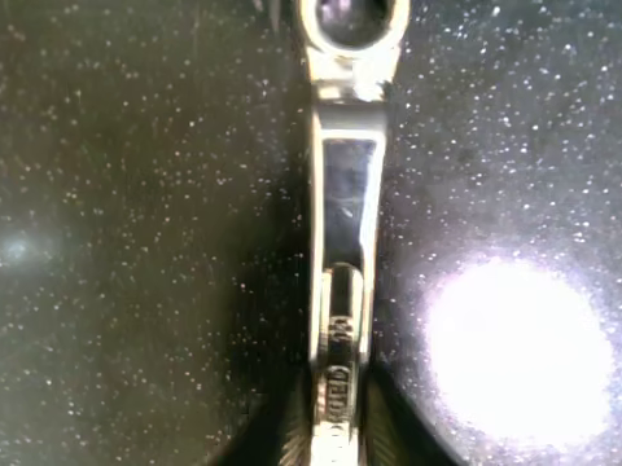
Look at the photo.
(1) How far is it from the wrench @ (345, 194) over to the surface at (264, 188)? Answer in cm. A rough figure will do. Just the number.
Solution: 2
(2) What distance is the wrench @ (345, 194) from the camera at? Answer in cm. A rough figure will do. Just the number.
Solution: 8
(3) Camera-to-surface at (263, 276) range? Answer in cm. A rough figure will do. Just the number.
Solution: 10
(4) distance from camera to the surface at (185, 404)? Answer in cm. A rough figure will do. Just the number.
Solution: 10
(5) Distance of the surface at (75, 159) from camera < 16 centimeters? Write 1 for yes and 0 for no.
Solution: 1
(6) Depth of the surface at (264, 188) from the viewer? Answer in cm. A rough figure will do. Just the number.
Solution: 9
